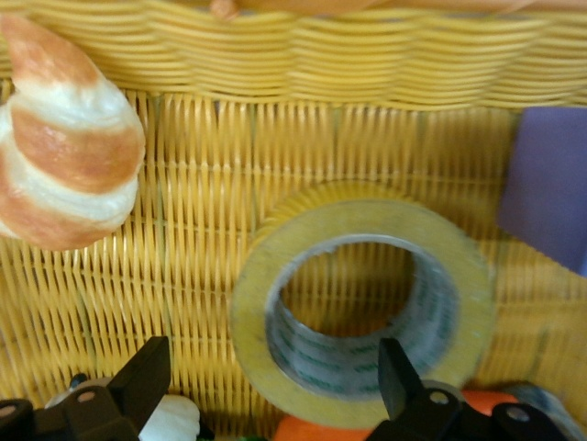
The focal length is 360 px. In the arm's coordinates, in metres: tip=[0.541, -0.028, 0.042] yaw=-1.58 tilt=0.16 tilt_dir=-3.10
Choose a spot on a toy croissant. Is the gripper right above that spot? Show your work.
Toy croissant: at (71, 137)
Spot straight below the gripper: (274, 359)
Offset right in the picture ≈ -0.069 m
Offset up in the picture ≈ 0.101 m
Picture right, in the arm's axes = (cos(yaw), sin(yaw)) = (cos(-1.58), sin(-1.58)) = (-0.009, -1.000)
Picture up, in the arm's axes = (-sin(yaw), cos(yaw)) = (1.000, -0.009)
Move = offset right * picture right + offset up * picture up = -0.069 * (-0.009, -1.000) + 0.101 * (1.000, -0.009) = (0.102, 0.068) m
Goal = tip + move = (0.541, -0.028) + (0.102, 0.068) = (0.643, 0.040) m
Length of the move = sqrt(0.102^2 + 0.068^2) = 0.123 m
Lined up (within 0.02 m)? 0.123 >= 0.02, so no
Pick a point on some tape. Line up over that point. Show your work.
Tape: at (316, 376)
Spot straight below the gripper: (274, 359)
Offset right in the picture ≈ 0.020 m
Offset up in the picture ≈ -0.016 m
Picture right, in the arm's axes = (cos(yaw), sin(yaw)) = (cos(-1.58), sin(-1.58)) = (-0.009, -1.000)
Picture up, in the arm's axes = (-sin(yaw), cos(yaw)) = (1.000, -0.009)
Move = offset right * picture right + offset up * picture up = 0.020 * (-0.009, -1.000) + (-0.016) * (1.000, -0.009) = (-0.016, -0.020) m
Goal = tip + move = (0.541, -0.028) + (-0.016, -0.020) = (0.525, -0.048) m
Length of the move = sqrt((-0.016)^2 + (-0.020)^2) = 0.026 m
Lined up already (within 0.02 m)? 0.026 >= 0.02, so no
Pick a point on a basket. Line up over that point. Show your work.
Basket: at (263, 106)
Spot straight below the gripper: (274, 359)
Offset right in the picture ≈ -0.003 m
Offset up in the picture ≈ 0.114 m
Picture right, in the arm's axes = (cos(yaw), sin(yaw)) = (cos(-1.58), sin(-1.58)) = (-0.009, -1.000)
Picture up, in the arm's axes = (-sin(yaw), cos(yaw)) = (1.000, -0.009)
Move = offset right * picture right + offset up * picture up = -0.003 * (-0.009, -1.000) + 0.114 * (1.000, -0.009) = (0.114, 0.002) m
Goal = tip + move = (0.541, -0.028) + (0.114, 0.002) = (0.655, -0.026) m
Length of the move = sqrt(0.114^2 + 0.002^2) = 0.114 m
Lined up already (within 0.02 m)? 0.114 >= 0.02, so no
